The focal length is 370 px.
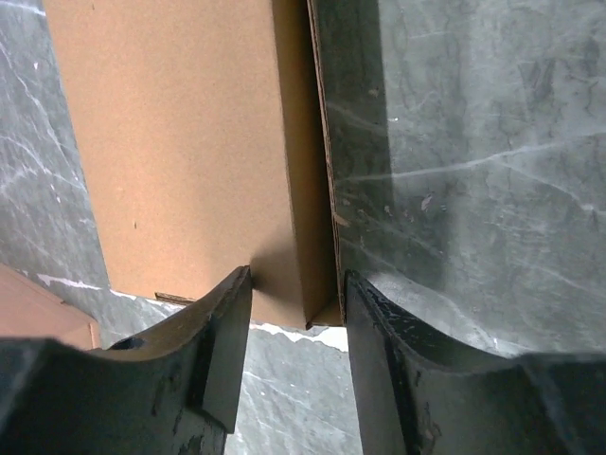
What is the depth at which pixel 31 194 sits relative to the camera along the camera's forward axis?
29.9 cm

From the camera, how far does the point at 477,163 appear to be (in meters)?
0.127

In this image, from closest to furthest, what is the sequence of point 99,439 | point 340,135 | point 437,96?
point 99,439 → point 437,96 → point 340,135

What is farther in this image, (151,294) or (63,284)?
(63,284)

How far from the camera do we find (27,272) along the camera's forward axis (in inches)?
13.45

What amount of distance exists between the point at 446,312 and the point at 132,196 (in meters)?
0.147

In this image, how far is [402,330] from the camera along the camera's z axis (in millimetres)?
85

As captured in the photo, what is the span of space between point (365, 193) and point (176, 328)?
0.094 meters

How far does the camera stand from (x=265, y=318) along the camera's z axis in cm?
14.7

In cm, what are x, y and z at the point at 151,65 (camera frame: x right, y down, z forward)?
(-6.0, -6.5, 14.6)

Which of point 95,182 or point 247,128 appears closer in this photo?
point 247,128

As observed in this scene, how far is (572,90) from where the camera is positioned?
10.9 cm

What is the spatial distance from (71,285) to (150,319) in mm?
99

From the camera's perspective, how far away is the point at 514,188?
0.123 metres

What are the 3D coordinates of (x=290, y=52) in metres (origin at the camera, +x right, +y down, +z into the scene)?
(-0.004, -0.060, 0.125)

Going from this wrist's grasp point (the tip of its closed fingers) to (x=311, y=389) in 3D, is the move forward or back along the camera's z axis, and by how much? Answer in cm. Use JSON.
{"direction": "forward", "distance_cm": 4.5}

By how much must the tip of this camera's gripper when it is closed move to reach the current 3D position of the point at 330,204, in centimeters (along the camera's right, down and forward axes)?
(1.1, -3.0, 0.6)

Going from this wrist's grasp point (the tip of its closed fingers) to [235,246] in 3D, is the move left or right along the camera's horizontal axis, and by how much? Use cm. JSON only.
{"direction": "left", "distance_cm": 2.8}

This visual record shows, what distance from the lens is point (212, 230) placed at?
15.1 centimetres

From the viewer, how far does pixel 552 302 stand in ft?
0.414

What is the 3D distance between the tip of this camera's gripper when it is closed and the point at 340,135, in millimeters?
59

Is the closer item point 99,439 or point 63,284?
point 99,439

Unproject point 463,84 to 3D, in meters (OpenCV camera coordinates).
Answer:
(0.054, -0.049, 0.123)

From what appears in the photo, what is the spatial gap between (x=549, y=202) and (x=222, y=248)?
0.118m

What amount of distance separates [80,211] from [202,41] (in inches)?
7.63

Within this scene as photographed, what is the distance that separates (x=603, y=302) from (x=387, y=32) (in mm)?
116

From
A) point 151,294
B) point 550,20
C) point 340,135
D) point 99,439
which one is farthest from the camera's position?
point 151,294
